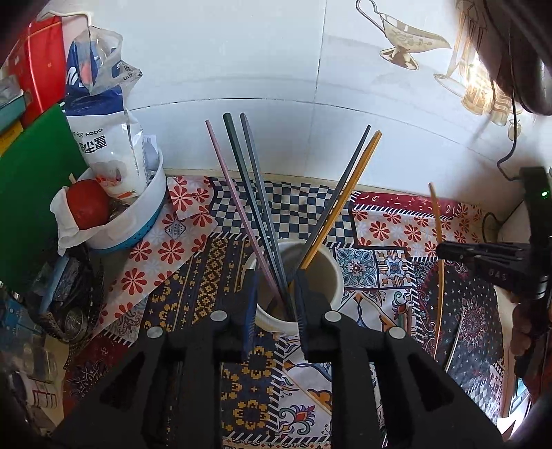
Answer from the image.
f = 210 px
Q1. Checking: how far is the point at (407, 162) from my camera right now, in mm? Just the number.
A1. 287

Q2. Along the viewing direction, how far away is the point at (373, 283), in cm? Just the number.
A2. 27.8

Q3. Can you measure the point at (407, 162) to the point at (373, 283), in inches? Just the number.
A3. 7.8

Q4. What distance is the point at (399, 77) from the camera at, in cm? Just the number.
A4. 18.7

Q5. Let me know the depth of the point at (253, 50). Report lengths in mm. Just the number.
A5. 190

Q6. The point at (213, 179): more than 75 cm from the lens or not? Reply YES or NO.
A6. NO

